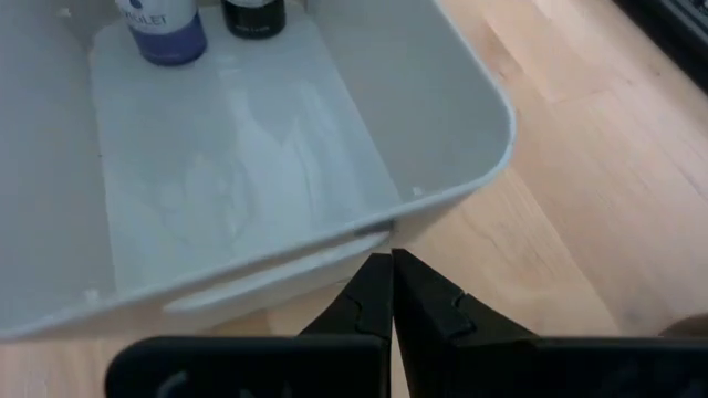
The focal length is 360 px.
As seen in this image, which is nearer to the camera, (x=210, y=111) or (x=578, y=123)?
(x=210, y=111)

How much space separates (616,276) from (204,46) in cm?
23.8

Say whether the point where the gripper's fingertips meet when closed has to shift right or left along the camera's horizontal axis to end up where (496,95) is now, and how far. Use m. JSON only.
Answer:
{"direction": "right", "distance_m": 0.029}

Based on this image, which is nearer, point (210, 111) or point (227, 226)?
point (227, 226)

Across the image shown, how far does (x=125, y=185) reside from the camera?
0.518ft

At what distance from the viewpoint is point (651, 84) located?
0.758 ft

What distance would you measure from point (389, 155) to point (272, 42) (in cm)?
9.9

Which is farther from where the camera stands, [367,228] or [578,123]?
[578,123]

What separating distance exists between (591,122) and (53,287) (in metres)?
0.263

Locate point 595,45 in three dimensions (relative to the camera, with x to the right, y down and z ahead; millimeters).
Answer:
(163, -106, 242)

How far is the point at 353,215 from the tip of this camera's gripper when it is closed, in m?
0.057

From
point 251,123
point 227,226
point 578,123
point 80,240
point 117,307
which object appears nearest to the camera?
point 117,307

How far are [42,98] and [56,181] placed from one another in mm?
37

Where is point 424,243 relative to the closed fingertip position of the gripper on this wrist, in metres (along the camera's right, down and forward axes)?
(0.021, 0.001, 0.055)

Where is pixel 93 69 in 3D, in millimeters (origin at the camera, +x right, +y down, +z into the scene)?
(-136, -69, 184)

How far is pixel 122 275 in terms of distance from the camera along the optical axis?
0.141 meters

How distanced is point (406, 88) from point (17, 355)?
17.5 cm

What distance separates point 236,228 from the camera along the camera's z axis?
0.508 ft

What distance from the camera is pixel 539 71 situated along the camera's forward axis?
8.82 inches

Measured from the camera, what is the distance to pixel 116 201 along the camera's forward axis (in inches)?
6.07

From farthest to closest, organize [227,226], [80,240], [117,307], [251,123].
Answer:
[251,123], [227,226], [80,240], [117,307]

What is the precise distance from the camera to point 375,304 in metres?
0.070

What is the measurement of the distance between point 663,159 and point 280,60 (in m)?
0.226

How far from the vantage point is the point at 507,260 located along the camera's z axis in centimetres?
16.5

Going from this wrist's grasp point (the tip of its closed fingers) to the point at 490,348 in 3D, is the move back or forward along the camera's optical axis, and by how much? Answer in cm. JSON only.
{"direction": "back", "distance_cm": 6.5}

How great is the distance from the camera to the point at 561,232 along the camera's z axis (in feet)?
0.575

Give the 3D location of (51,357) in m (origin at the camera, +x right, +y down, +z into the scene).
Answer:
(-0.110, 0.056, 0.128)
